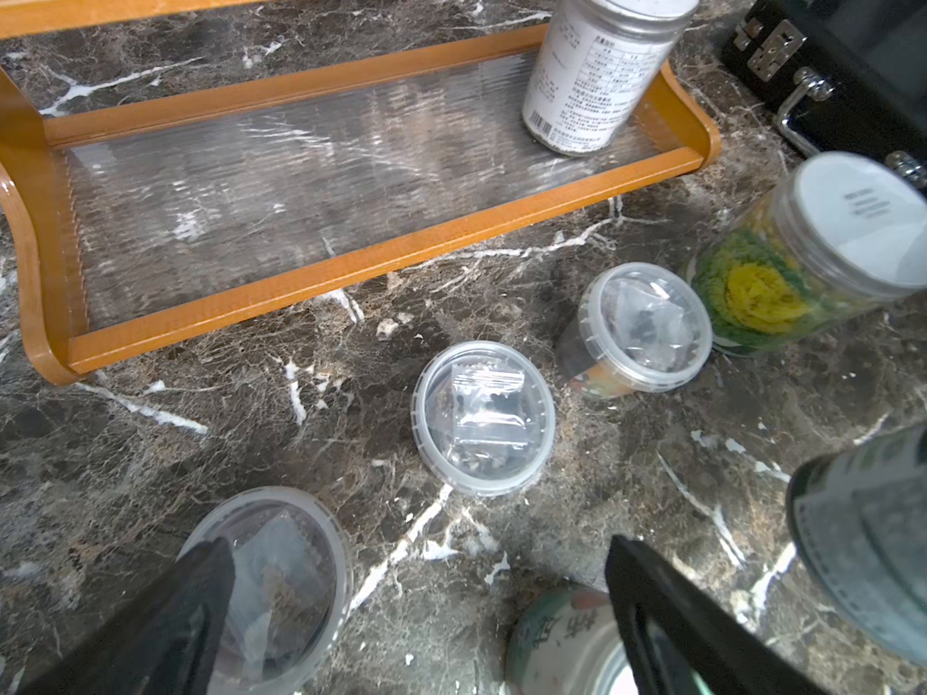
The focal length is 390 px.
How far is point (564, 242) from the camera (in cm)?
30.9
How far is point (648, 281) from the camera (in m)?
0.22
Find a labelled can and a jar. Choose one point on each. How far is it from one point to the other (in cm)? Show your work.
Labelled can: at (610, 41), depth ≈ 23.3 cm
Jar: at (842, 242), depth ≈ 19.9 cm
Gap in the image plane ≈ 15.8 cm
Depth gap = 23.3 - 19.9 = 3.4 cm
Straight-line distance = sqrt(gap in the image plane^2 + depth gap^2) = sqrt(15.8^2 + 3.4^2) = 16.2 cm
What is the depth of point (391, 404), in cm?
24.8
